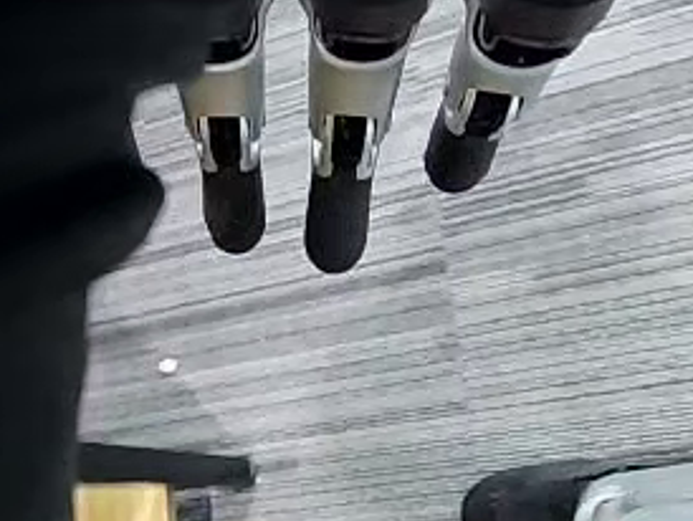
Say whether the point at column 256, row 489 is located less than 33 cm from the camera that shot this. Answer in JSON. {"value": false}
is the point at column 302, row 504 closer than 99 cm to the camera
Answer in JSON. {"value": true}
Depth ordering question: the point at column 416, row 502 in front of the point at column 102, row 352 relative to the camera? Answer in JSON. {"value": true}
Say how far the point at column 256, row 489 is from the point at column 102, row 352. In centimeters, please. A rough figure will do. Answer in JSON. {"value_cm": 19}
Has the point at column 413, row 276 got more than 100 cm of space between it and the camera? Answer in JSON. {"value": false}
The point at column 302, row 504 from the point at column 337, row 193, distance? In centimeters, please. A rough figure will do. Answer in JSON. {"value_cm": 45}
